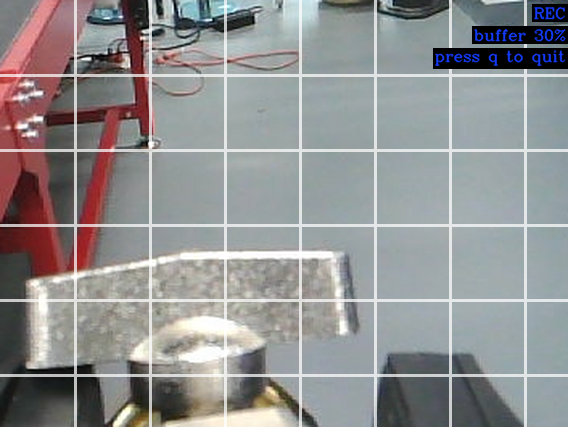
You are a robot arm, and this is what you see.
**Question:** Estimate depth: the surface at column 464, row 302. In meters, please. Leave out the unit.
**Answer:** 1.80

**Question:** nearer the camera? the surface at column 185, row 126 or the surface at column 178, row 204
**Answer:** surface at column 178, row 204

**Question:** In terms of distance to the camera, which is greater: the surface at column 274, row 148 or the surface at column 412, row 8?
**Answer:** surface at column 412, row 8

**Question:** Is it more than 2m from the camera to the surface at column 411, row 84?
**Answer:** Yes

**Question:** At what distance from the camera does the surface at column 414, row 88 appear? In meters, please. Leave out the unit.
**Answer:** 2.79

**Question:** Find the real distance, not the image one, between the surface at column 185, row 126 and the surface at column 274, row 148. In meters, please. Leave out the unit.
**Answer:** 0.36

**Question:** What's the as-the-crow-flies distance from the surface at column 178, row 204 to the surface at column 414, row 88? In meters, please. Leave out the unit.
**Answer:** 1.03

